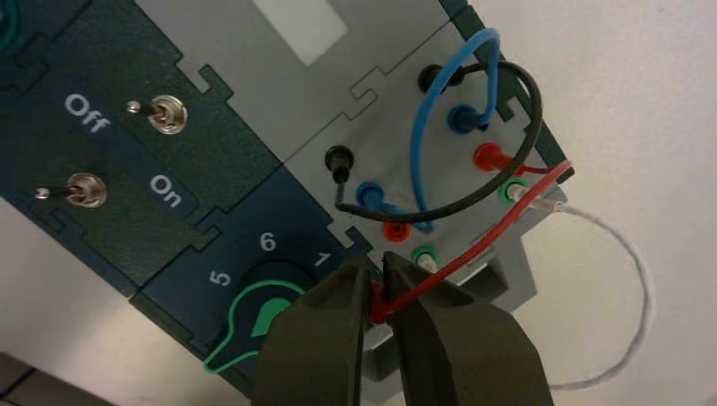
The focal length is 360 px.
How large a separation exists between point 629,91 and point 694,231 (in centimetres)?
14.0

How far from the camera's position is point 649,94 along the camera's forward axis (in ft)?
0.854

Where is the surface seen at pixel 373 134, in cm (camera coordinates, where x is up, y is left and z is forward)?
(3.3, -0.9, 16.8)

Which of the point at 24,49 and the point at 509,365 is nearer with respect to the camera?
the point at 509,365

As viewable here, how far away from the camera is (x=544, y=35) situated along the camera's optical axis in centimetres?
24.4

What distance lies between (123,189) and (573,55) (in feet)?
0.954

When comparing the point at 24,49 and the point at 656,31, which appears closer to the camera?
the point at 24,49

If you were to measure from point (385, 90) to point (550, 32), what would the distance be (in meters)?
0.159

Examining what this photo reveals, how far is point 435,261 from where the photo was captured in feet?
0.623

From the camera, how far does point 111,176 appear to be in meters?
0.165

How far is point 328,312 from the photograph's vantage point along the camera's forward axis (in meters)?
0.086

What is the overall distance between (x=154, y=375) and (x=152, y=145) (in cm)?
23.4

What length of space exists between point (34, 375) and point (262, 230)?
0.921 ft

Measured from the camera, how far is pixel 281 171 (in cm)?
17.0

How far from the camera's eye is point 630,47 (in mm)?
249

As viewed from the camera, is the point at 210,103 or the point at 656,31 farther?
the point at 656,31

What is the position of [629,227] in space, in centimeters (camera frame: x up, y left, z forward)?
(-1.9, -22.8, 29.4)

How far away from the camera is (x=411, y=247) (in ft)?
0.611

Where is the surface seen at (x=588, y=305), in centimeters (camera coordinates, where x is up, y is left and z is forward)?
(-8.9, -20.7, 31.3)

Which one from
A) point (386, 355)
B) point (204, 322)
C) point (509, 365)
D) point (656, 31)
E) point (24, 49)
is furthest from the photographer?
point (656, 31)

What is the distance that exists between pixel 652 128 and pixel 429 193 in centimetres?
21.5

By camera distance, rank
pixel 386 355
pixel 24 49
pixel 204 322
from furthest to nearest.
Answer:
pixel 386 355 → pixel 204 322 → pixel 24 49

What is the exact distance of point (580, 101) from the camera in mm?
259
